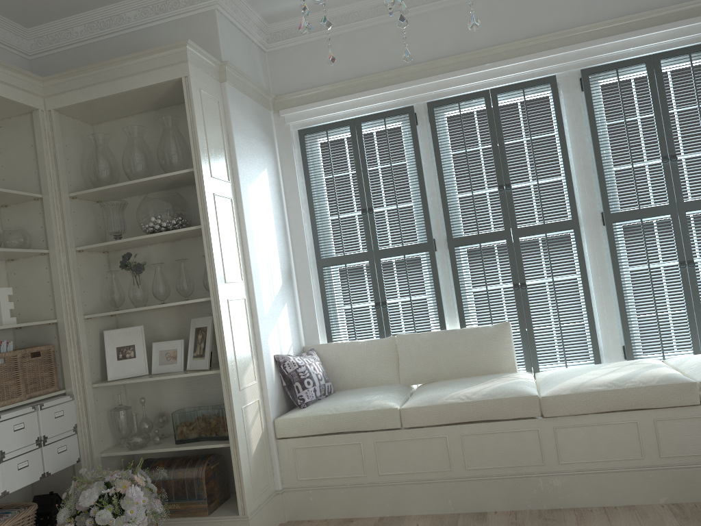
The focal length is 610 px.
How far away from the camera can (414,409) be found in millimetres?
3471

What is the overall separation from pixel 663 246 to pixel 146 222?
10.4 feet

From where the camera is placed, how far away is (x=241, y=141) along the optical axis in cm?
386

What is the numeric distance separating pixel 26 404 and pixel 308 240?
2.10m

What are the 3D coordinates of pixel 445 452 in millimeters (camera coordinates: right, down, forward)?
(540, 1071, 3436)

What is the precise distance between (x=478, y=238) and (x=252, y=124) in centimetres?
171

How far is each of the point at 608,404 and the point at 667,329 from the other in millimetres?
963

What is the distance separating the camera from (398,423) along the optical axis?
3.49 metres

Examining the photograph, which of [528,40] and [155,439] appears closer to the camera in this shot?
[155,439]

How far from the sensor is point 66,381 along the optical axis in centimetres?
350

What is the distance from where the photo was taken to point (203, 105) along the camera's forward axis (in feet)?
11.5

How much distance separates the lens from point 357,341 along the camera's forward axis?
4.29 m

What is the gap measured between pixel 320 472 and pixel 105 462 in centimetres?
129

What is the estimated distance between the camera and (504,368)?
12.9 feet

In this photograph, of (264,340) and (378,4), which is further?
(378,4)

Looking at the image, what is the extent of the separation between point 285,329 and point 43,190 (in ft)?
5.58

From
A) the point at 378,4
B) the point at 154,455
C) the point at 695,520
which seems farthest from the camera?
the point at 378,4

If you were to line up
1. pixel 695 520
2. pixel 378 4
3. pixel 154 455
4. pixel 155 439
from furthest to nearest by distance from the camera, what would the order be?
pixel 378 4
pixel 154 455
pixel 155 439
pixel 695 520

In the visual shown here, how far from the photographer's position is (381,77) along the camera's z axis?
14.2ft

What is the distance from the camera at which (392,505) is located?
11.5 ft

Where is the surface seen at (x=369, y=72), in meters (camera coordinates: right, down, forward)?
(0.13, -1.37, 4.35)

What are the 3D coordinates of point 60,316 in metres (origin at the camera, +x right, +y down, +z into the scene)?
(-1.68, 0.31, 3.52)
